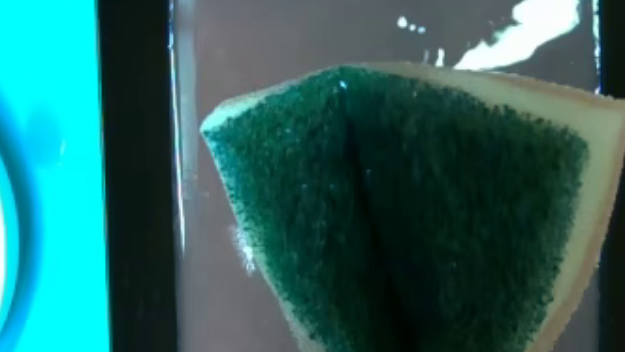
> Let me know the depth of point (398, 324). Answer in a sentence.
That's 8.1 centimeters.
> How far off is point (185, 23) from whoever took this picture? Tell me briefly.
Estimated at 25.8 centimeters.
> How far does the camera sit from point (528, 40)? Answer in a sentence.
Point (528, 40) sits about 22.5 centimeters away.
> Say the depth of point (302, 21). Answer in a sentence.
It's roughly 24.6 centimeters from the lens.
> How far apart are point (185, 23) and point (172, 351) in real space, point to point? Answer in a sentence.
That's roughly 13.3 centimeters.
